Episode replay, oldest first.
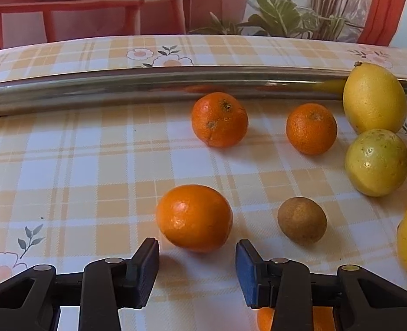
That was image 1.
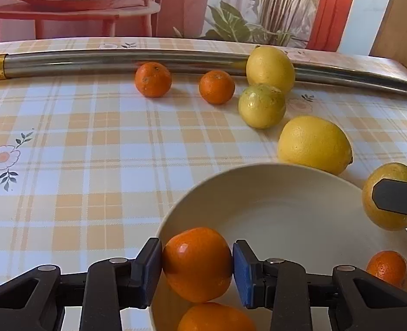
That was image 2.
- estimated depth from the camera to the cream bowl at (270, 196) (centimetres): 23.8
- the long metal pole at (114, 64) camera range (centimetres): 34.3
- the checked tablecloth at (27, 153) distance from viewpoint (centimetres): 24.5
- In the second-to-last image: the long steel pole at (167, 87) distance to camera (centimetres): 23.7
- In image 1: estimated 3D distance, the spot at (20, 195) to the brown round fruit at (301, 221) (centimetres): 17.0
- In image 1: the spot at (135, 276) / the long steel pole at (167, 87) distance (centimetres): 16.6
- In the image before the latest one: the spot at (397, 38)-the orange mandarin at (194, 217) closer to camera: orange mandarin at (194, 217)
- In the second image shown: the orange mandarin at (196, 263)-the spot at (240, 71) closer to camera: orange mandarin at (196, 263)
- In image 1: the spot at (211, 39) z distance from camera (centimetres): 34.5
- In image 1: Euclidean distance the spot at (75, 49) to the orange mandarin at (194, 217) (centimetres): 25.4
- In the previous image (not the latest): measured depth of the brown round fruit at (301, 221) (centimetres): 16.7
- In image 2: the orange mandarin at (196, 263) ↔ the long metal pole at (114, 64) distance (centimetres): 27.8
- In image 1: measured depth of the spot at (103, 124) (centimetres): 22.9
